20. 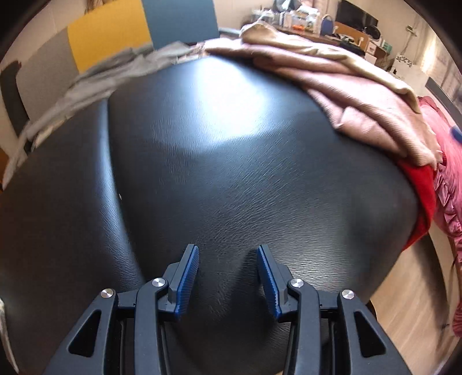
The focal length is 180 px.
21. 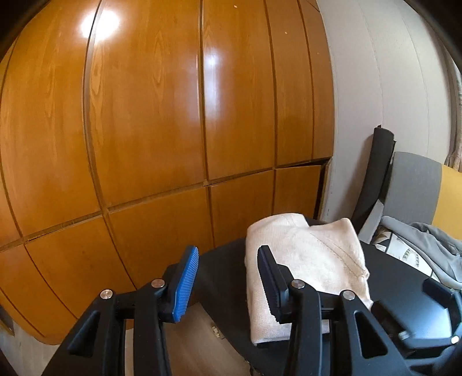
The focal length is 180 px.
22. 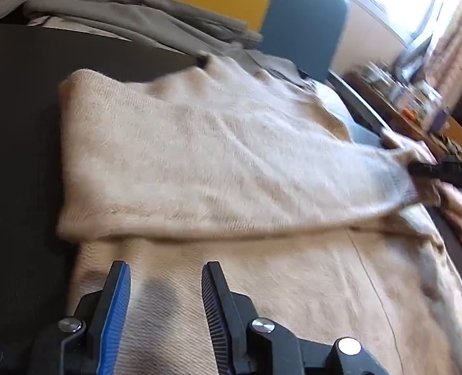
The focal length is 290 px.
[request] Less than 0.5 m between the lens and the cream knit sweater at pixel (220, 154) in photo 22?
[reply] yes
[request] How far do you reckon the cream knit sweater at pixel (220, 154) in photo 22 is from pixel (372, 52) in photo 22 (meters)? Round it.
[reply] 1.66 m
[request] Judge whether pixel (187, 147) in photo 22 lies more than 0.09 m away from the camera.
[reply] yes
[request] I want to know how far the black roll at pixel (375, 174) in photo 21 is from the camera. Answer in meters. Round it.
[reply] 0.85 m
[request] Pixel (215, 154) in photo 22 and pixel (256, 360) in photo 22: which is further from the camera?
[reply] pixel (215, 154) in photo 22
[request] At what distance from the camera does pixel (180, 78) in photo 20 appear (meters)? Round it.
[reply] 0.27 m
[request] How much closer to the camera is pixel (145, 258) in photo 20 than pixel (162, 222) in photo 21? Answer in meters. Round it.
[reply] 0.50 m
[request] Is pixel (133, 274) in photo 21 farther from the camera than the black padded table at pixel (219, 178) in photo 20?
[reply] yes
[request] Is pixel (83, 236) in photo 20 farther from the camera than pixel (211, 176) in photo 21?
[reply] no
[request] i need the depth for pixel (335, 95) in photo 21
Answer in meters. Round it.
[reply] 1.04 m
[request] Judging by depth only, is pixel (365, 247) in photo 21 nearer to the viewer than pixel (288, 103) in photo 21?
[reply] yes
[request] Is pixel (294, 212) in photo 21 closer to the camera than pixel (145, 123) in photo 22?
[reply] no
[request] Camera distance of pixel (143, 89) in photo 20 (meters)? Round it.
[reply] 0.26 m
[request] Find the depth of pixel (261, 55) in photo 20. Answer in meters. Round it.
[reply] 0.27 m
